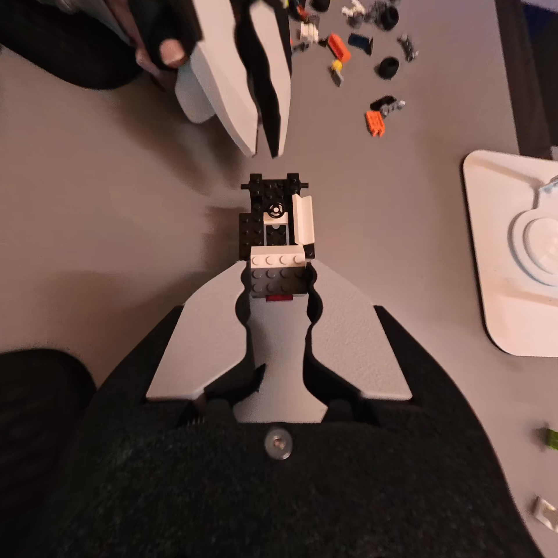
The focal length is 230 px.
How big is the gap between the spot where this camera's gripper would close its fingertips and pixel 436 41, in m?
0.399

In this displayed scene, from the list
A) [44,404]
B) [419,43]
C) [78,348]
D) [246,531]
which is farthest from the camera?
[419,43]

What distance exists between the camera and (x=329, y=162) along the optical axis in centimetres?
24.4

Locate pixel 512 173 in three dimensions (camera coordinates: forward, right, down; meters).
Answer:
(0.271, 0.270, -0.122)

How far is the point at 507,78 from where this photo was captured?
311mm

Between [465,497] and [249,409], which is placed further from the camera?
[249,409]

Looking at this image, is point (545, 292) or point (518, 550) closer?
point (518, 550)

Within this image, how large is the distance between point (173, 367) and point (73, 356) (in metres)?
0.165

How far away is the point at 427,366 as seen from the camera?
2.76 inches

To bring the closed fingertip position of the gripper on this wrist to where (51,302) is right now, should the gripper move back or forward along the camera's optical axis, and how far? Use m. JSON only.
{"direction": "forward", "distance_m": 0.036}

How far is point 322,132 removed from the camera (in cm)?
25.1

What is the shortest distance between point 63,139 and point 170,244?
0.137m

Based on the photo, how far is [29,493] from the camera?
0.457 feet

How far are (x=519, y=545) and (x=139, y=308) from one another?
0.705 ft

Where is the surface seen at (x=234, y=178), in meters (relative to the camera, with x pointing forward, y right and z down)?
(0.225, -0.043, -0.096)

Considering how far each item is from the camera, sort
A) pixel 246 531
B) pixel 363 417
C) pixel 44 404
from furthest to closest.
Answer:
pixel 44 404 > pixel 363 417 > pixel 246 531

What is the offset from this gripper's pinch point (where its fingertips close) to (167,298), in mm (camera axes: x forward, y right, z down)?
(49, -92, 24)

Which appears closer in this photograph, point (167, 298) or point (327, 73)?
point (167, 298)

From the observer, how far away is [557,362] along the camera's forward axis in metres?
0.232

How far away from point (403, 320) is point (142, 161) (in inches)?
11.15

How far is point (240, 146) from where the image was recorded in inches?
5.79

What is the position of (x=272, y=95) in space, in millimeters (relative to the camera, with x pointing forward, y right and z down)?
(153, -4, -120)

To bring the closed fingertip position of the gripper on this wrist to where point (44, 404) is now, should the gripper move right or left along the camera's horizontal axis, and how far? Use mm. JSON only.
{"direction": "left", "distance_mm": 151}

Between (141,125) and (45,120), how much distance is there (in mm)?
80

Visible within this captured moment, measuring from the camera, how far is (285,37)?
0.163m

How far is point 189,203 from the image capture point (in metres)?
0.213

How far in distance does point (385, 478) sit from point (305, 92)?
0.324 metres
